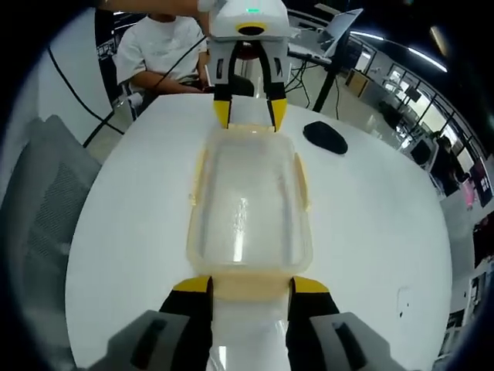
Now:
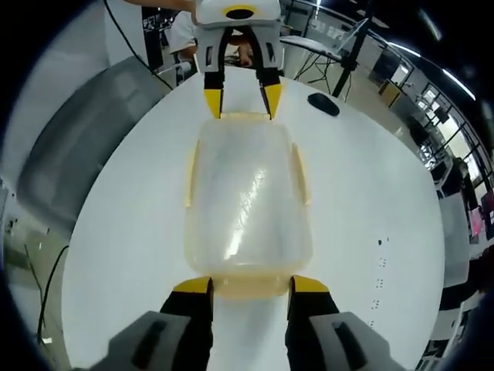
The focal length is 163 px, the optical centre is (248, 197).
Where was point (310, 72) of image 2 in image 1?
hidden
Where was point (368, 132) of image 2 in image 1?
[377, 162]
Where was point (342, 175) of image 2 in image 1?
[367, 261]
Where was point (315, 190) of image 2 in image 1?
[339, 306]
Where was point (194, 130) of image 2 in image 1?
[145, 251]
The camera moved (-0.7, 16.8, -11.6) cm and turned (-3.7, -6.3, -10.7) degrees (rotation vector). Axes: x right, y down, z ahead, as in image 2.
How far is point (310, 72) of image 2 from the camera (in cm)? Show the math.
Match in image 1: hidden, so can't triangulate
Depth by eye ~ 155.3 cm
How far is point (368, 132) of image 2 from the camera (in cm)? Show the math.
Match in image 1: (377, 162)
Lens distortion: too large to triangulate
Depth by eye ~ 38.9 cm
